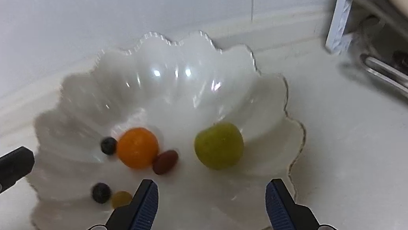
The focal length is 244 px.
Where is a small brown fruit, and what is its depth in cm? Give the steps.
Location: (166, 162)
Edge pixels: (154, 172), (176, 151)
Size in the image = sqrt((176 - 154)^2 + (172 - 151)^2) = 30 px
Physical size: about 3.2 cm
Depth = focal length * physical size / size in the image = 244 * 3.2 / 30 = 26.0 cm
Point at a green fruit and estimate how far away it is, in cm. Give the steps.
Location: (219, 146)
Edge pixels: (197, 158), (242, 136)
Size in the image = sqrt((242 - 197)^2 + (158 - 136)^2) = 50 px
Physical size: about 4.8 cm
Depth = focal length * physical size / size in the image = 244 * 4.8 / 50 = 23.4 cm
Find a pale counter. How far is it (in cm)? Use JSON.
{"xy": [366, 147], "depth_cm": 25.9}
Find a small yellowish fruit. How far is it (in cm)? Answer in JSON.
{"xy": [121, 199], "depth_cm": 22.1}
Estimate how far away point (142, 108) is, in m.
0.306
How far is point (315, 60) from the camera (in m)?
0.355
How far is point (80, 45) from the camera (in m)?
0.281
